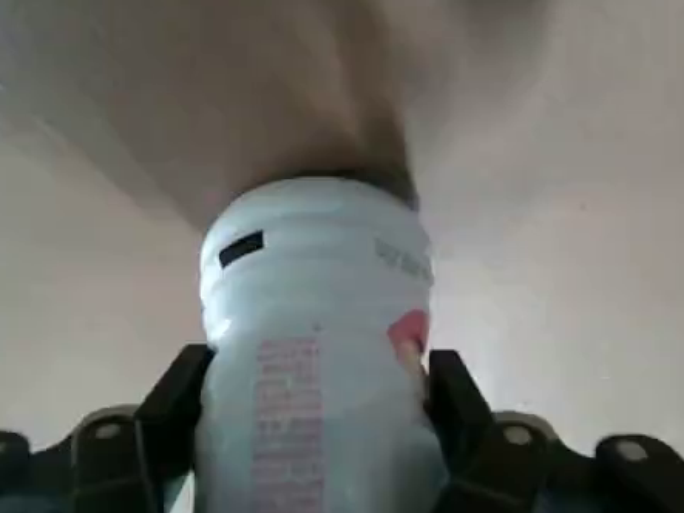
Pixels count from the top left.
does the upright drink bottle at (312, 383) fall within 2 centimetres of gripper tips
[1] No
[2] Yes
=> [1] No
